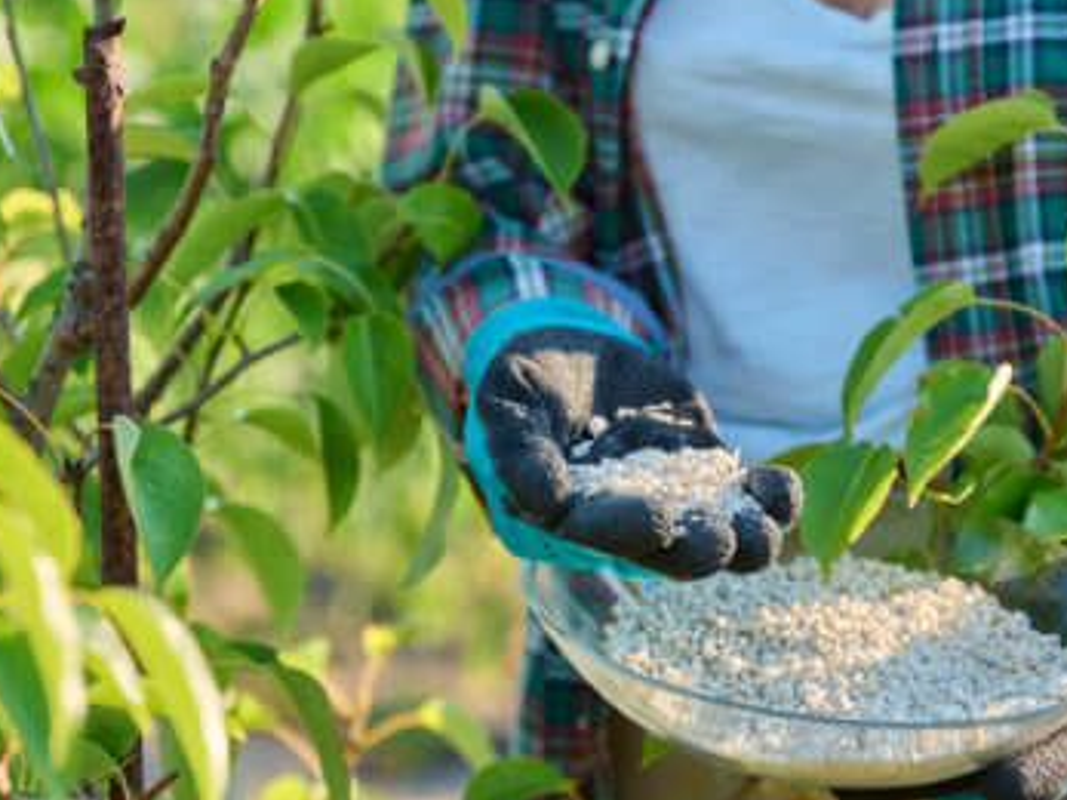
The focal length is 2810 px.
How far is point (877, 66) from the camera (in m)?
1.259
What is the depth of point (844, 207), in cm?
131.0
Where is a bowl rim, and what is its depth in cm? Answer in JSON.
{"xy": [810, 718], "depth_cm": 105.1}
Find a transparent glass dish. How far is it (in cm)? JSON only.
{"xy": [837, 736], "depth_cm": 107.1}
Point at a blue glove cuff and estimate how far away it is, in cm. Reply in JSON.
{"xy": [475, 435], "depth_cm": 118.1}
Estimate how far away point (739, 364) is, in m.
1.344
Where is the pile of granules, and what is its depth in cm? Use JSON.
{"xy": [844, 644], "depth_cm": 116.7}
